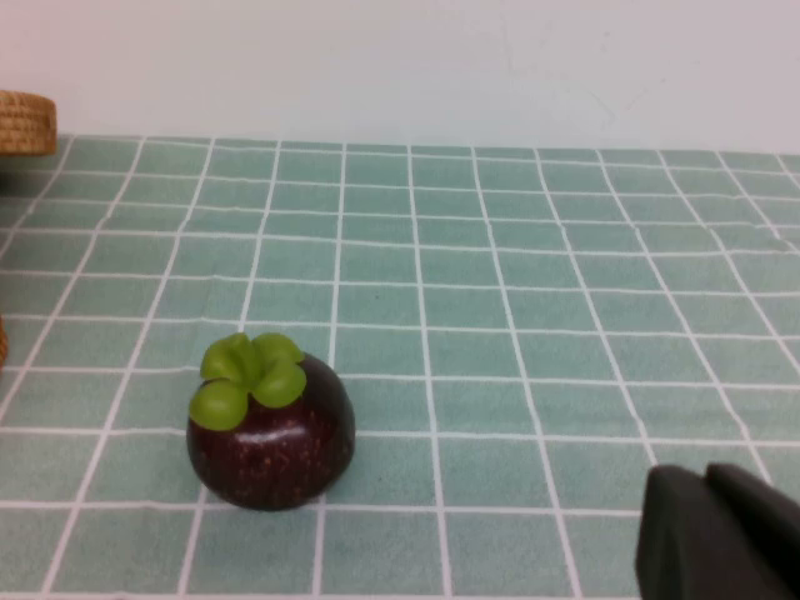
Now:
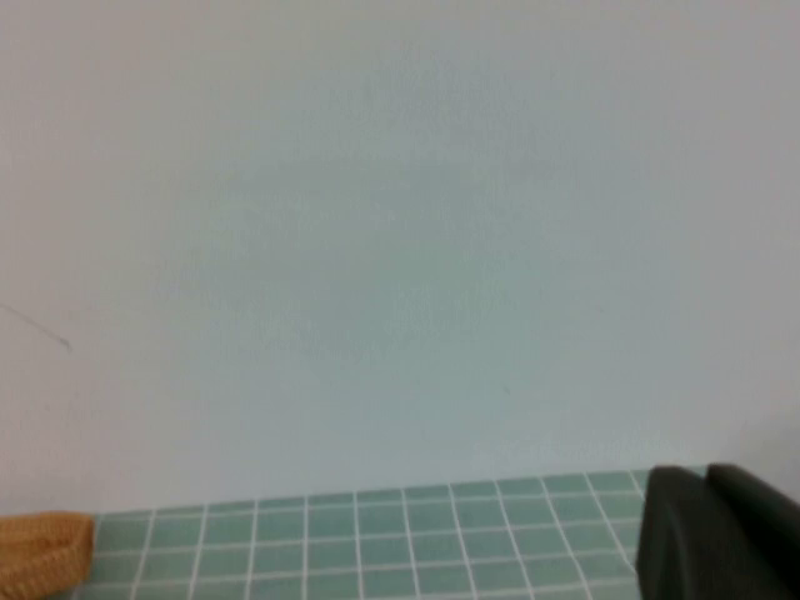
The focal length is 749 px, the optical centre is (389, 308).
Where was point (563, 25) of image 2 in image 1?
out of view
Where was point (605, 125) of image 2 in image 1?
out of view
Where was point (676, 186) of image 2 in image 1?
out of view
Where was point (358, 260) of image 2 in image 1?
out of view
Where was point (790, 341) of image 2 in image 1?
out of view
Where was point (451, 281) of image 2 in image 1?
out of view
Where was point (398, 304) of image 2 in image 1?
out of view
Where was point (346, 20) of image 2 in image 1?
out of view
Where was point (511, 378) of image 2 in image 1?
out of view
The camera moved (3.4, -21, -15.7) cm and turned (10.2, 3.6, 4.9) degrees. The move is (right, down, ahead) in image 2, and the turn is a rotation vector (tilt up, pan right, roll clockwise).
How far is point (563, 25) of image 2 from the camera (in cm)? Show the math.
In image 1: out of view, so can't triangulate
Depth ≈ 50.1 cm
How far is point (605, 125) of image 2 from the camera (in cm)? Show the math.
In image 1: out of view, so can't triangulate
Depth ≈ 53.8 cm
